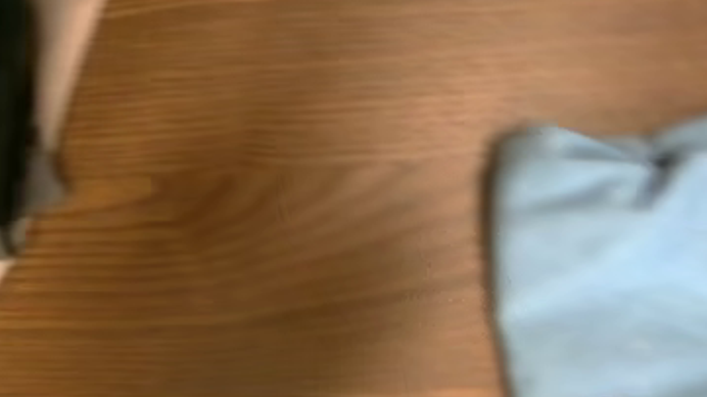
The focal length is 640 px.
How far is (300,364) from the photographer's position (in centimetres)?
34.0

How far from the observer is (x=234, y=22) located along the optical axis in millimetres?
330

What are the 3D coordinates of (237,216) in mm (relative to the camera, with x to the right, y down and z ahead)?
(-62, 9, 335)

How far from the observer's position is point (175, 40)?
331 mm

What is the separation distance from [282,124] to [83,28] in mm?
119

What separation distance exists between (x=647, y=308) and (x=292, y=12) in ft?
0.764

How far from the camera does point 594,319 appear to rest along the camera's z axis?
335 mm

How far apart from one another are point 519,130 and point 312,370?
16.5 cm

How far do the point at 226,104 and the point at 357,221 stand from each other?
0.093 meters

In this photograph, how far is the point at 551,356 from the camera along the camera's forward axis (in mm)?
337

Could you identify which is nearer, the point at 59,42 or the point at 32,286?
the point at 59,42

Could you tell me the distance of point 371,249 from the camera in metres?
0.335

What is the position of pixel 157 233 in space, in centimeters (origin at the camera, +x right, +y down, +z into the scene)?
(-10.7, 1.9, 33.7)

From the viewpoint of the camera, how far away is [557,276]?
334mm

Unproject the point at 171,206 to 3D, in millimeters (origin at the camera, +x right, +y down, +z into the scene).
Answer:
(-99, 4, 336)

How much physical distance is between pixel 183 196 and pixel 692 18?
0.269 metres

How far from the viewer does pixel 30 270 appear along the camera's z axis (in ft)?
1.112

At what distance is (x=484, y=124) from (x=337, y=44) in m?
0.085

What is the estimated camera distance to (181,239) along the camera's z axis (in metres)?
0.337
